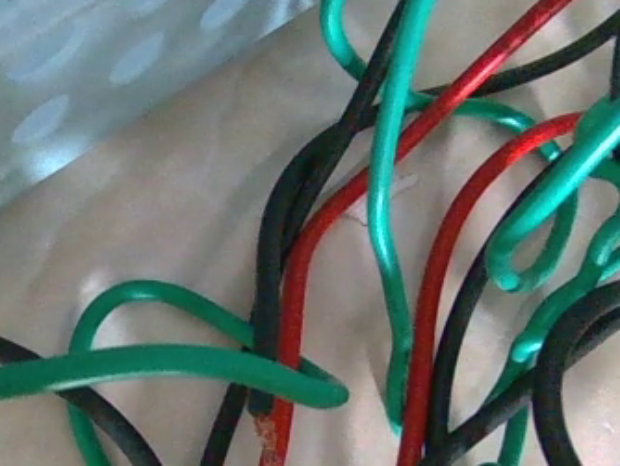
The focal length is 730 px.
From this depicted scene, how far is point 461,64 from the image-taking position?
140mm

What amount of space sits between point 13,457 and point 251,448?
1.33 inches

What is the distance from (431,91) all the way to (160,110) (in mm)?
47

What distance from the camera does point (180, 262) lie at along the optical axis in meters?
0.110

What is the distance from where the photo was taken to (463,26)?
143 mm

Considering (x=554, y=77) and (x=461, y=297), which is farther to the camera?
(x=554, y=77)

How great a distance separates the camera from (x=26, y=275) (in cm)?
10.2

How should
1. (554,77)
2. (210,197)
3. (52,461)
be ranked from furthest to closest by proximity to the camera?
(554,77) → (210,197) → (52,461)

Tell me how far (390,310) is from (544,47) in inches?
2.52

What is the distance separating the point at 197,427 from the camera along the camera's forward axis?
10.2 centimetres

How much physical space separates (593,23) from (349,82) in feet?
0.170

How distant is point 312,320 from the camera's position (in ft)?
0.373

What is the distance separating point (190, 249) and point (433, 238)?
4.1 cm

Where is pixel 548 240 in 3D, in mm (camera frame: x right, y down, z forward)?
(38, 2, 125)

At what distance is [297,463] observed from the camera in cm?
10.6

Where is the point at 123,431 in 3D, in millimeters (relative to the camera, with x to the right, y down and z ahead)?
(-25, 27, 94)

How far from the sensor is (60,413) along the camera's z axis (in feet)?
0.317

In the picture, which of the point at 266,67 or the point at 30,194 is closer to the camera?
the point at 30,194

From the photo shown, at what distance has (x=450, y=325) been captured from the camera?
0.116m

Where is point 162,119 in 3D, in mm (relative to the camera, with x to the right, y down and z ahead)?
(-24, -18, 117)

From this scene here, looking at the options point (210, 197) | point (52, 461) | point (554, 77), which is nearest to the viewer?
point (52, 461)

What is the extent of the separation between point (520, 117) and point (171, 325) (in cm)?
7.2
